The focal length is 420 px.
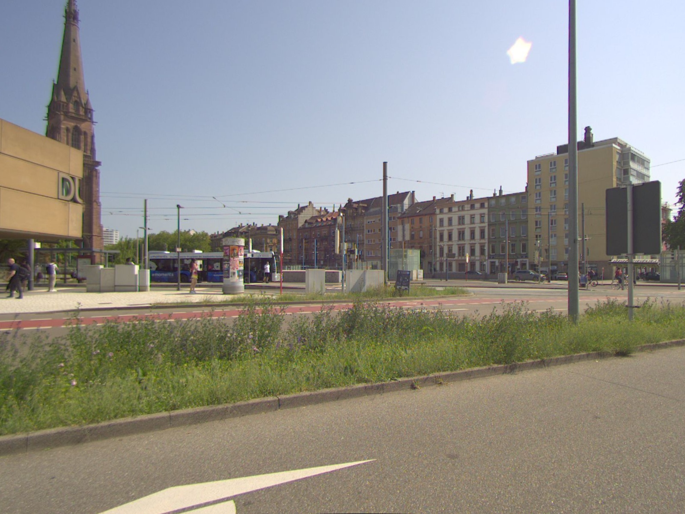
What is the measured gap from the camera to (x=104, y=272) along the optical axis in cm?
2385

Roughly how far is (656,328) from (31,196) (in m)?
25.2

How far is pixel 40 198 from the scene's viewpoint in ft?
71.1

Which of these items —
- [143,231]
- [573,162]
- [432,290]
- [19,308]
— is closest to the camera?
[573,162]

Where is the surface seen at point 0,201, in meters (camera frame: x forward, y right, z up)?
(19.49, -15.02, 2.32)

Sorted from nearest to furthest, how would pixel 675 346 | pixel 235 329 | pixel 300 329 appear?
1. pixel 235 329
2. pixel 300 329
3. pixel 675 346

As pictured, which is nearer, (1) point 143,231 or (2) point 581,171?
(1) point 143,231

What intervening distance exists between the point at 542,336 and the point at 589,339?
1.03 meters

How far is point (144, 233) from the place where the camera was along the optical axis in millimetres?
37199

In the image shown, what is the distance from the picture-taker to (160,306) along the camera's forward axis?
15400mm

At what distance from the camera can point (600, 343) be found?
22.0 ft

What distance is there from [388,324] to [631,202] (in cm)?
676

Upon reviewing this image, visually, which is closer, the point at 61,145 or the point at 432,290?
the point at 432,290

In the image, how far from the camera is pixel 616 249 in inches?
387

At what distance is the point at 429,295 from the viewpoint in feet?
64.2

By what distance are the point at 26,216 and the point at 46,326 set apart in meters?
13.6

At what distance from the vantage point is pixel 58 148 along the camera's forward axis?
22888mm

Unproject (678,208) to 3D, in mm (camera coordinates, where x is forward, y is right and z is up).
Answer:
(68663, 57192, 7893)

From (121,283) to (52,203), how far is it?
5058mm

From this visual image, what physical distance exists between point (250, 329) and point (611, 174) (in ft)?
272

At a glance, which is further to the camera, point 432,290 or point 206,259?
point 206,259

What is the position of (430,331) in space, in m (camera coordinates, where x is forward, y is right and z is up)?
(6.42, 1.36, -1.10)

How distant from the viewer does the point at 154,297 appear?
18.9 m
